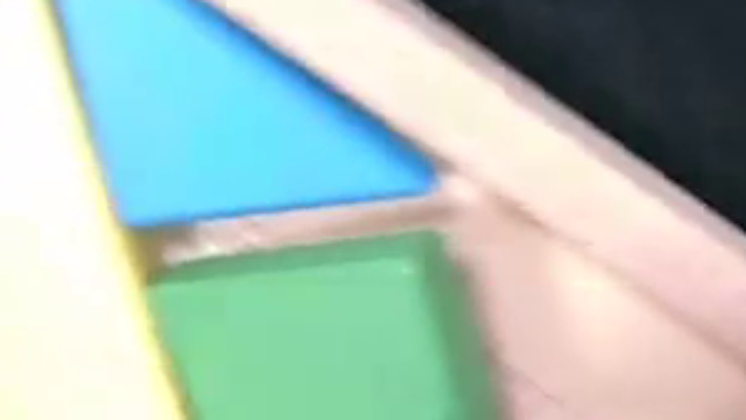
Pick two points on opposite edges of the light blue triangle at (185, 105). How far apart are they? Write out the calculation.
Actual span ≈ 2.6 cm
Opposite edges: (115, 208), (241, 26)
Apparent span = sqrt((241 - 115)^2 + (208 - 26)^2) = 221 px
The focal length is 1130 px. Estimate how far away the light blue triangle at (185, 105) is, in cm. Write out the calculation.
Distance from the camera = focal length * actual span / apparent span = 1130 * 2.6 / 221 = 13.3 cm
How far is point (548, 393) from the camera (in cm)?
14.2
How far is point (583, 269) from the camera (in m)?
0.135
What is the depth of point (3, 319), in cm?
13.6
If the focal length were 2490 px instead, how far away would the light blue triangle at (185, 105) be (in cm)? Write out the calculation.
Distance from the camera = focal length * actual span / apparent span = 2490 * 2.6 / 221 = 29.3 cm
